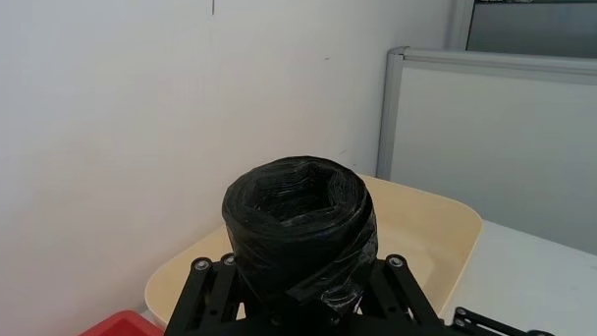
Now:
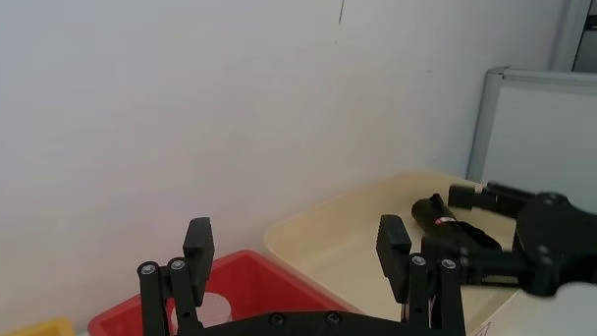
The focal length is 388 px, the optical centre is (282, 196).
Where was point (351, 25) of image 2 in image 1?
[227, 14]
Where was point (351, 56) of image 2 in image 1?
[232, 52]
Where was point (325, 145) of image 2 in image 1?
[215, 159]
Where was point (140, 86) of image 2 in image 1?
out of view
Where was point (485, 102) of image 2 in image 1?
[388, 85]
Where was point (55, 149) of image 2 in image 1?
out of view
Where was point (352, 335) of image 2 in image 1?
on the gripper
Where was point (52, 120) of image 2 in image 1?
out of view
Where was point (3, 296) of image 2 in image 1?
out of view
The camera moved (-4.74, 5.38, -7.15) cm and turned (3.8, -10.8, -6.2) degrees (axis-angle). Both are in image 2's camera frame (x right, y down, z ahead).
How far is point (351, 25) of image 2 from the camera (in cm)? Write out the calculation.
In image 1: (227, 14)
Lens distortion: small
With the camera's turn undone = (227, 14) rotated by (-3.8, 10.8, 6.2) degrees = (319, 44)
Parallax in x = 319 − 351 = -32 px
Pixels from centre = 319 − 282 = 37 px
Depth = (focal length × move right − pixels from centre × move ahead) ÷ parallax = (388 × (-4.74) − 37 × (-7.15)) ÷ (-32) = (-1839.12 − (-264.55)) ÷ (-32) = -1574.57 ÷ (-32) = 49.2 cm
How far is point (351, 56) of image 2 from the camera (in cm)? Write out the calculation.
In image 1: (232, 52)
Lens distortion: small
With the camera's turn undone = (232, 52) rotated by (-3.8, 10.8, 6.2) degrees = (320, 80)
Parallax in x = 320 − 351 = -31 px
Pixels from centre = 320 − 282 = 38 px
Depth = (focal length × move right − pixels from centre × move ahead) ÷ parallax = (388 × (-4.74) − 38 × (-7.15)) ÷ (-31) = (-1839.12 − (-271.7)) ÷ (-31) = -1567.42 ÷ (-31) = 50.6 cm
